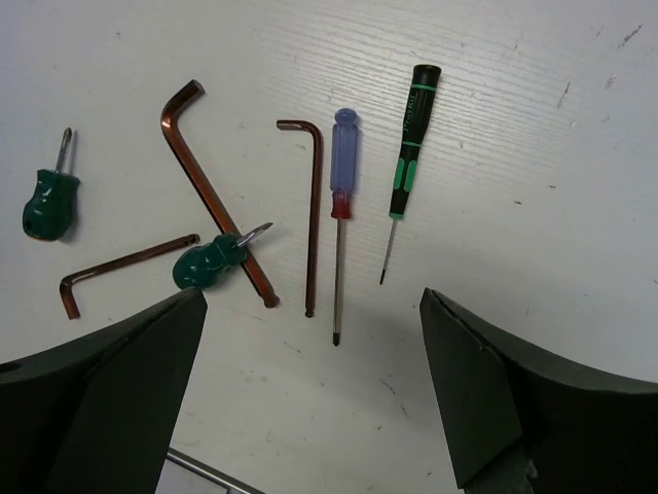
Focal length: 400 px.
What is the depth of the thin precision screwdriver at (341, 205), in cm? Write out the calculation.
Physical size ≈ 17.1 cm
Edge pixels: (336, 345), (346, 108)
Apparent size = √((346 - 336)² + (345 - 108)²) = 237 px
Depth = focal length × physical size / apparent size = 400 × 17.1 / 237 = 28.9 cm
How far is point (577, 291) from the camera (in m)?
0.260
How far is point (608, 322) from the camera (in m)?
0.258
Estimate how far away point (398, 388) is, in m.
0.304
